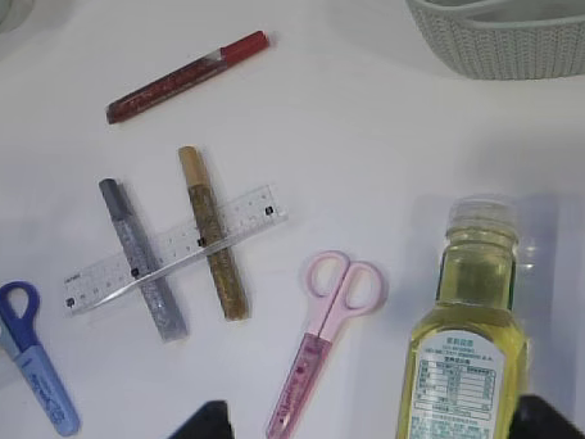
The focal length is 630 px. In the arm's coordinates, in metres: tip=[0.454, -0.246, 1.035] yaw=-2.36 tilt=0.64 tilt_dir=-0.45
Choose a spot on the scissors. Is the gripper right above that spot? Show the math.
Scissors: pixel (18, 340)
Spot straight below the gripper: (456, 403)
Error right in the picture ≈ -0.304 m
Error up in the picture ≈ 0.046 m
Picture right, in the arm's axes = (cos(yaw), sin(yaw)) = (cos(-2.36), sin(-2.36)) = (-0.710, -0.704)
Picture up, in the arm's axes = (-sin(yaw), cos(yaw)) = (0.704, -0.710)
Move = error right · picture right + error up · picture up = -0.304 · (-0.710, -0.704) + 0.046 · (0.704, -0.710) = (0.248, 0.181) m
New position = tip + move = (0.454, -0.246) + (0.248, 0.181) = (0.702, -0.065) m
Distance to move = √(0.248² + 0.181²) = 0.307 m
Lined up (within 0.02 m)? 0.307 ≥ 0.02, so no
